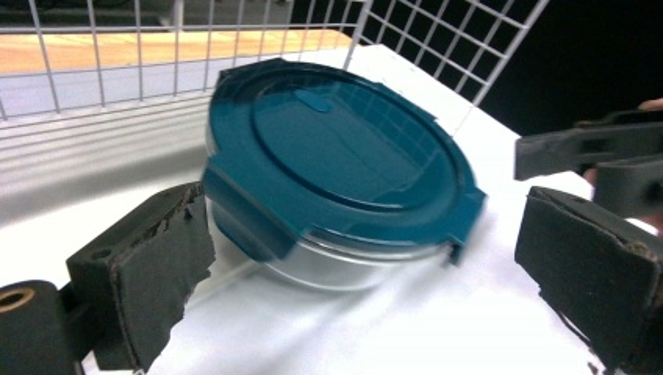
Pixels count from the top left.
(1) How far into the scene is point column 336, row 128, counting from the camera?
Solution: 18.5 centimetres
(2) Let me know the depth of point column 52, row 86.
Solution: 20.5 centimetres
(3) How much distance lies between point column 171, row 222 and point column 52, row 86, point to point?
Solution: 20.1 centimetres
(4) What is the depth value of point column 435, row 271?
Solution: 24.5 centimetres
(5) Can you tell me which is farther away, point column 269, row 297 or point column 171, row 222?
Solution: point column 269, row 297
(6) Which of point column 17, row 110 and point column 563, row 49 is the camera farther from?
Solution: point column 563, row 49
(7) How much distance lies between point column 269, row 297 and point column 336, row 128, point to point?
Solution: 10.1 centimetres
